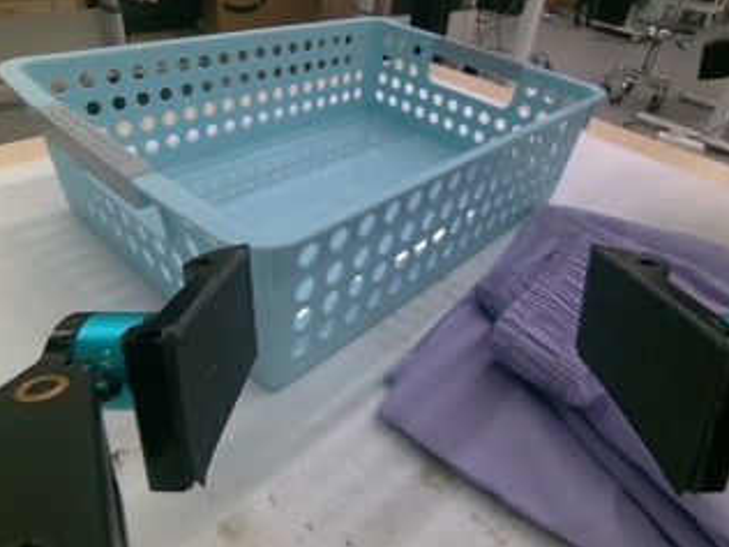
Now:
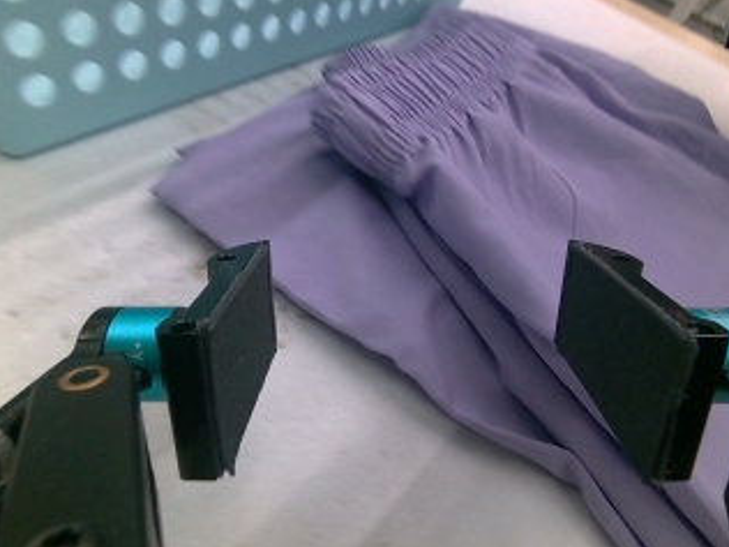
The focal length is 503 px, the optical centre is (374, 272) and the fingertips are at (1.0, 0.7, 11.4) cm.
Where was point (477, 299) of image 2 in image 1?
[657, 500]
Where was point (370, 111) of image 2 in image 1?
[540, 343]
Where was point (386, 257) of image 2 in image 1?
[568, 460]
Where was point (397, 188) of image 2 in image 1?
[570, 402]
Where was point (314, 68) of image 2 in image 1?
[457, 276]
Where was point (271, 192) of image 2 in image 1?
[464, 405]
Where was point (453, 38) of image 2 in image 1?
[573, 251]
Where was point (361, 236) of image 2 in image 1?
[542, 441]
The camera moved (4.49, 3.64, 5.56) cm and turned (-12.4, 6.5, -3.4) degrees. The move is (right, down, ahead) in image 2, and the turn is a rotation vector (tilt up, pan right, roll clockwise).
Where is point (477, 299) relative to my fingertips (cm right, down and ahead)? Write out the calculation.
Same point in image 1: (657, 500)
Lens distortion: small
With the camera's turn undone = (657, 500) rotated by (12.4, -6.5, 3.4) degrees = (561, 383)
Parallax in x = 561 - 477 = 84 px
Pixels from centre = 561 - 374 = 187 px
Depth = (focal length * move right - pixels from centre * move ahead) / parallax = (503 * 4.49 - 187 * 5.56) / 84 = (2258.47 - 1039.72) / 84 = 1218.75 / 84 = 14.5 cm
Right of the camera = (x - centre x) * depth / focal length = (477 - 374) * 14.5 / 503 = 3.0 cm
Down from the camera = (y - centre y) * depth / focal length = (299 - 272) * 14.5 / 503 = 0.8 cm
From the fingertips = (right, down, depth) - fingertips = (3.0, 0.8, 14.5) - (1.0, 0.7, 11.4) = (2.0, 0.1, 3.1) cm
Is that point where the fingertips would close? no
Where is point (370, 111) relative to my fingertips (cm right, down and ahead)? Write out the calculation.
Same point in image 1: (540, 343)
Lens distortion: small
With the camera's turn undone = (540, 343) rotated by (12.4, -6.5, 3.4) degrees = (476, 241)
Parallax in y = 241 - 111 = 130 px
Pixels from centre = 241 - 272 = -31 px
Depth = (focal length * move down - pixels from centre * move ahead) / parallax = (503 * 3.64 - (-31) * 5.56) / 130 = (1830.92 - (-172.36)) / 130 = 2003.28 / 130 = 15.4 cm
Right of the camera = (x - centre x) * depth / focal length = (370 - 374) * 15.4 / 503 = -0.1 cm
Down from the camera = (y - centre y) * depth / focal length = (111 - 272) * 15.4 / 503 = -4.9 cm
From the fingertips = (right, down, depth) - fingertips = (-0.1, -4.9, 15.4) - (1.0, 0.7, 11.4) = (-1.1, -5.6, 4.0) cm
Is that point where the fingertips would close? no
